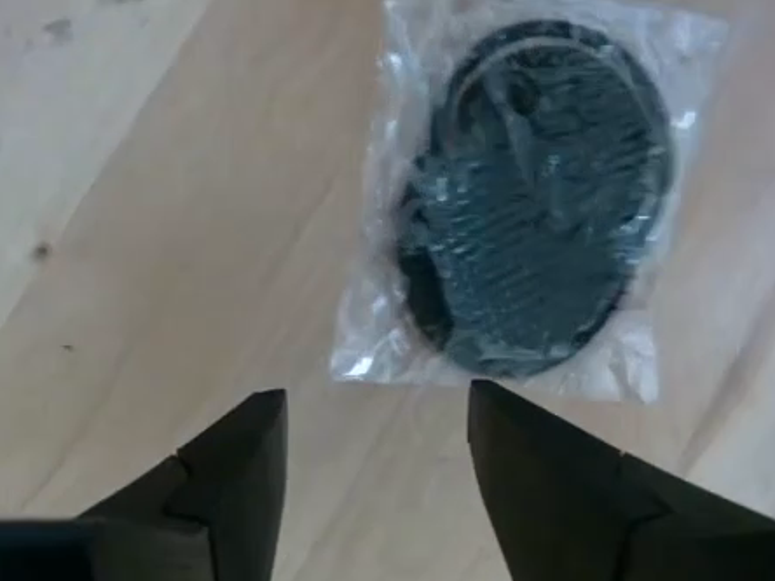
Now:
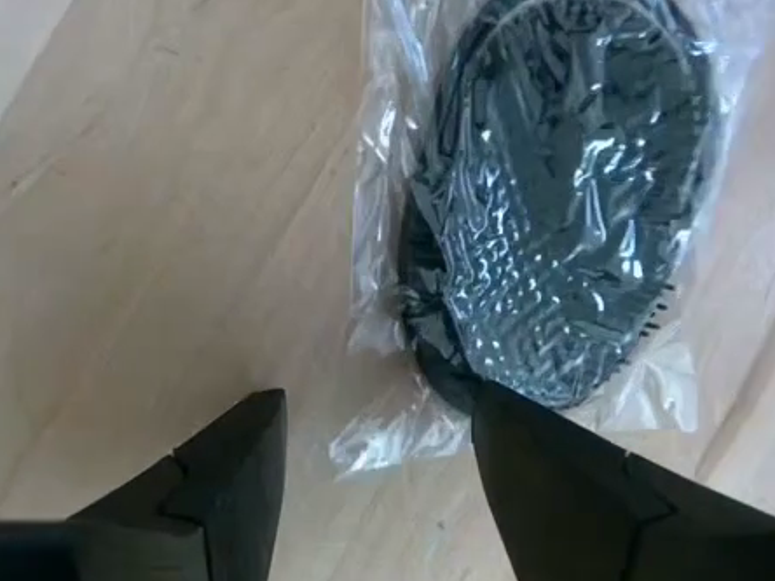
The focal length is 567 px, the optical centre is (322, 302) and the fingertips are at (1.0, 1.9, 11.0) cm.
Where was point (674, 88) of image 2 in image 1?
[629, 115]
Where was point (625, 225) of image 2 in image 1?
[586, 219]
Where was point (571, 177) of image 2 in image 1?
[540, 177]
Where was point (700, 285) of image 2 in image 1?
[665, 283]
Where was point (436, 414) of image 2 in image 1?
[433, 356]
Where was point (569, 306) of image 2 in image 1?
[538, 276]
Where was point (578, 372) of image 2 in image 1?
[540, 334]
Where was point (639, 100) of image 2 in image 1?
[598, 121]
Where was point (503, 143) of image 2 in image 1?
[484, 149]
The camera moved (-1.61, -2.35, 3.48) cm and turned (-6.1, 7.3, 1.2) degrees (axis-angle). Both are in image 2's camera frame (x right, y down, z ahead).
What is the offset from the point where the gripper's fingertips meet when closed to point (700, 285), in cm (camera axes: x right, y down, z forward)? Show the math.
In image 1: (665, 283)
Lens distortion: small
With the camera's turn undone = (665, 283) rotated by (6.1, -7.3, -1.2) degrees = (575, 219)
Parallax in x = 575 − 700 = -125 px
Pixels from centre = 575 − 322 = 253 px
Depth = (focal length × move right − pixels from centre × move ahead) / parallax = (567 × (-1.61) − 253 × 3.48) / (-125) = (-912.87 − 880.44) / (-125) = -1793.31 / (-125) = 14.3 cm
Right of the camera ≈ 9.7 cm
Down from the camera ≈ -0.4 cm
From the fingertips = (right, down, depth) − fingertips = (9.7, -0.4, 14.3) − (1.0, 1.9, 11.0) = (8.7, -2.3, 3.3) cm
Between the fingers? no
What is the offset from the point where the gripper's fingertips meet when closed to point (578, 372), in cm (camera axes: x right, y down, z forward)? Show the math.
In image 1: (540, 334)
Lens distortion: small
With the camera's turn undone = (540, 334) rotated by (6.1, -7.3, -1.2) degrees = (460, 270)
Parallax in x = 460 − 578 = -118 px
Pixels from centre = 460 − 322 = 138 px
Depth = (focal length × move right − pixels from centre × move ahead) / parallax = (567 × (-1.61) − 138 × 3.48) / (-118) = (-912.87 − 480.24) / (-118) = -1393.11 / (-118) = 11.8 cm
Right of the camera = (x − centre x) × depth / focal length = (578 − 322) × 11.8 / 567 = 5.3 cm
Down from the camera = (y − centre y) × depth / focal length = (372 − 302) × 11.8 / 567 = 1.5 cm
From the fingertips = (right, down, depth) − fingertips = (5.3, 1.5, 11.8) − (1.0, 1.9, 11.0) = (4.3, -0.4, 0.8) cm
Between the fingers? maybe
